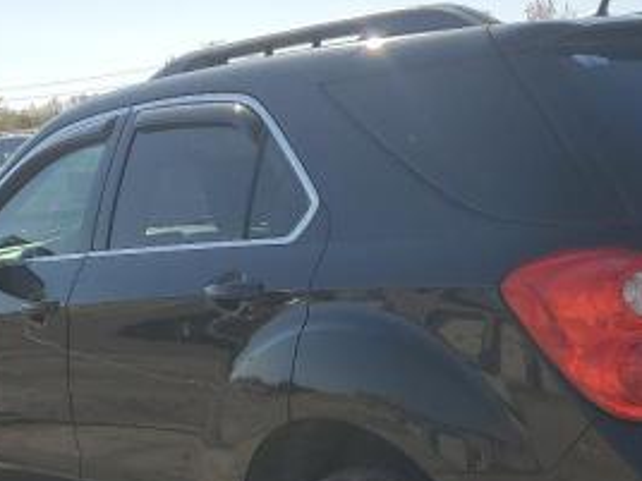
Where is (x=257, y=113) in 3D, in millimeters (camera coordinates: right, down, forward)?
(-167, -339, 3230)

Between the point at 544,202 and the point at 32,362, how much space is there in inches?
84.3

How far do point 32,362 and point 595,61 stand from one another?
219cm

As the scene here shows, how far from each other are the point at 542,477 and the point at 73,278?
1.94 metres

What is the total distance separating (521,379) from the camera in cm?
235

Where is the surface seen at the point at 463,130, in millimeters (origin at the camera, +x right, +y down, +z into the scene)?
(331, -254, 2702)

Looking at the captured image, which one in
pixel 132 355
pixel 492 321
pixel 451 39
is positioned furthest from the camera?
pixel 132 355

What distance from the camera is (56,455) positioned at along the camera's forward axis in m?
3.92

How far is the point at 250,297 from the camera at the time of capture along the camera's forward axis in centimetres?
302

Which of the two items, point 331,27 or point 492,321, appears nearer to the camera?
point 492,321

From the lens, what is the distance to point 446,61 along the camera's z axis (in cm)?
282

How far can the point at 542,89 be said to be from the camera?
2.63m

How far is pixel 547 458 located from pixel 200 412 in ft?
3.91

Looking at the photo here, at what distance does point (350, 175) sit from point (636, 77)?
0.72m

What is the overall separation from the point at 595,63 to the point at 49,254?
6.74 ft

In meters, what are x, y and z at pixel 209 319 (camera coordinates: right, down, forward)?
(-0.30, 0.21, 3.15)

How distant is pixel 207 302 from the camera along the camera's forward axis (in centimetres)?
316

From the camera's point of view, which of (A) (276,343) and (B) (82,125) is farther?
(B) (82,125)

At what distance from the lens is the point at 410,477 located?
8.70 feet

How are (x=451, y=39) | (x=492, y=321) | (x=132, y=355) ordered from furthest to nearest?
1. (x=132, y=355)
2. (x=451, y=39)
3. (x=492, y=321)

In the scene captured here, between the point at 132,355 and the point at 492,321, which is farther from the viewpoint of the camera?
the point at 132,355

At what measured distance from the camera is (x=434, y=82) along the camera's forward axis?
9.24 ft

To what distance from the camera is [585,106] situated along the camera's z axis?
2.59 metres
